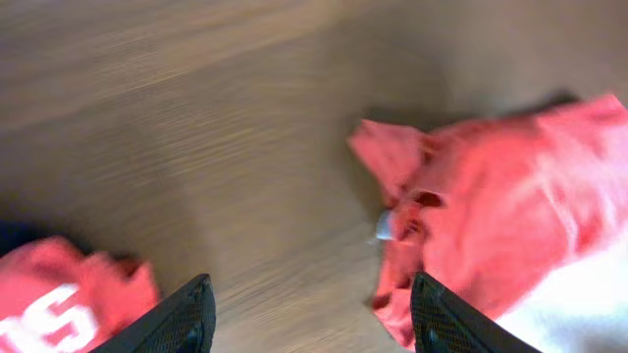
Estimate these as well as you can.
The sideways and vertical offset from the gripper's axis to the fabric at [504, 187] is 0.208 m to the right and 0.091 m down.
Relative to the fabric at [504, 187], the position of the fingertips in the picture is lower.
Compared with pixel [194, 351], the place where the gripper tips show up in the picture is higher.
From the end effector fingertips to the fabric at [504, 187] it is 0.328 m.
